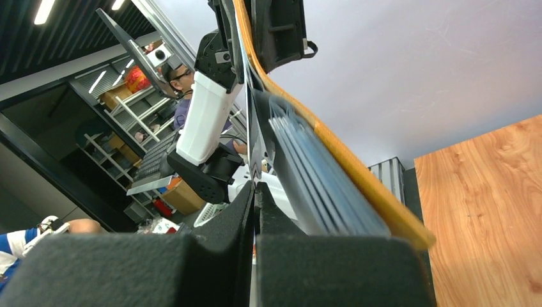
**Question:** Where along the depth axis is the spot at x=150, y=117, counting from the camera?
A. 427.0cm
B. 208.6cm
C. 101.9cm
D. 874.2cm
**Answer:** A.

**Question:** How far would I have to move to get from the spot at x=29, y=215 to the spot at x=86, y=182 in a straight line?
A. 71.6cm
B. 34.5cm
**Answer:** A.

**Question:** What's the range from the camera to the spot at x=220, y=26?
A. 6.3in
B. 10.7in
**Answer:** B.

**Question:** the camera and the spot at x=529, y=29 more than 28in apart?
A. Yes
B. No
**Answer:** B.

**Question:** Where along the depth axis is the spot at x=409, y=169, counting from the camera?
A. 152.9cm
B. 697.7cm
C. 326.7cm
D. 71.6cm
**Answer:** D.

